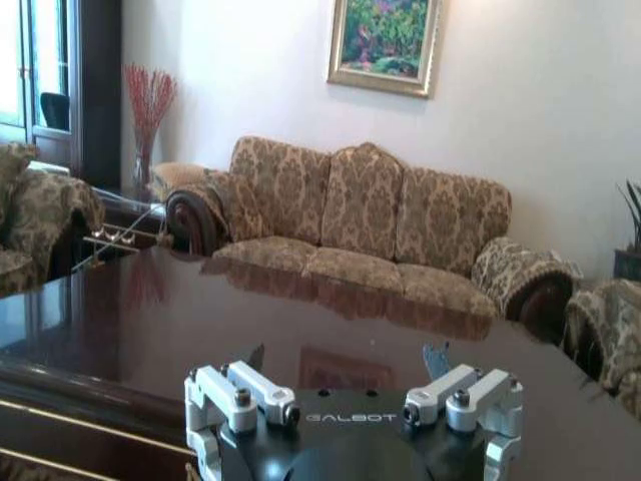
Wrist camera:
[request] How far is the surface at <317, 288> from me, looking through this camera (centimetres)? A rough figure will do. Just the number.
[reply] 136
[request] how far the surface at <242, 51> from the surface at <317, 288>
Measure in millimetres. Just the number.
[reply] 2001
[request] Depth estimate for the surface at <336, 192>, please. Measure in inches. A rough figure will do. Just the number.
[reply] 95
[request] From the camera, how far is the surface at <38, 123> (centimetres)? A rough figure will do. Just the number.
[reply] 258
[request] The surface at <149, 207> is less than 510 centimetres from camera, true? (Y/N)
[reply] Y.
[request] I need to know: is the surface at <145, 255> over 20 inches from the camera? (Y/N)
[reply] Y.
